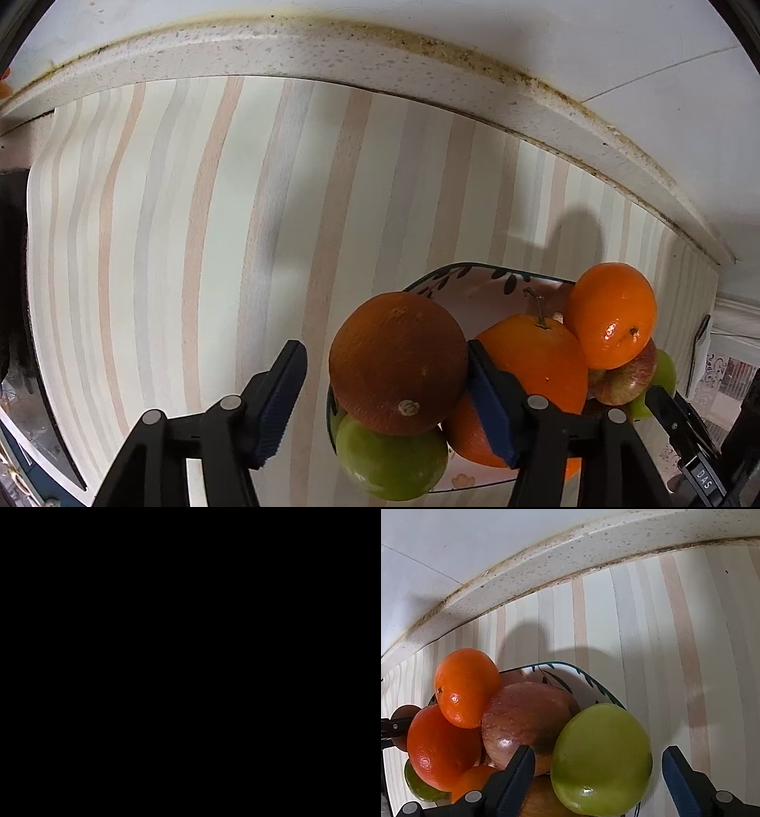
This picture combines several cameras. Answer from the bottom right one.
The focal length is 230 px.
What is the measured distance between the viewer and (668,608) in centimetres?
17.1

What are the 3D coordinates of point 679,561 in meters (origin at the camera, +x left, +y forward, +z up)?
(-0.091, 0.174, 0.090)

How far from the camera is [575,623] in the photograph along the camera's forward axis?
0.21m

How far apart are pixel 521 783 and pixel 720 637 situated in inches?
6.30

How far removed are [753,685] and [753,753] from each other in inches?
1.94

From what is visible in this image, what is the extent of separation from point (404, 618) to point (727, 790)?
412mm

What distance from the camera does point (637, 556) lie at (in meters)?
0.19

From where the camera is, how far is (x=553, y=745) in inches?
5.14

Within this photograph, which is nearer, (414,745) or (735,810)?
(735,810)

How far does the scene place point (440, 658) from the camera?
0.31m

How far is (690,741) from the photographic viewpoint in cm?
14.2

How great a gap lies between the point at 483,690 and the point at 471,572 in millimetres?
138

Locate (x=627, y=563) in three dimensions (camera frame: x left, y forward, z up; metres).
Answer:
(-0.049, 0.196, 0.092)

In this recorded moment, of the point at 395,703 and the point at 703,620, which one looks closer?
the point at 703,620

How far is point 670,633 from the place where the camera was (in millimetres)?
166

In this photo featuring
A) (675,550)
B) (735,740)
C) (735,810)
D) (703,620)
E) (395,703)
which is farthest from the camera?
(395,703)

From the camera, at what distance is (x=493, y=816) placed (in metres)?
0.07

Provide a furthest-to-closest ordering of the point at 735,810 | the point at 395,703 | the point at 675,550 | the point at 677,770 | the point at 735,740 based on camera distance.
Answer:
the point at 395,703 > the point at 675,550 > the point at 735,740 > the point at 677,770 > the point at 735,810

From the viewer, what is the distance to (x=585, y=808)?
9.5cm

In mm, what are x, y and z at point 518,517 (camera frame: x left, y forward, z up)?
(45, 162, 119)

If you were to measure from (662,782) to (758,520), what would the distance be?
23.4cm

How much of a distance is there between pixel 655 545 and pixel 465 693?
0.20 meters

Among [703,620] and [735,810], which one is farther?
[703,620]
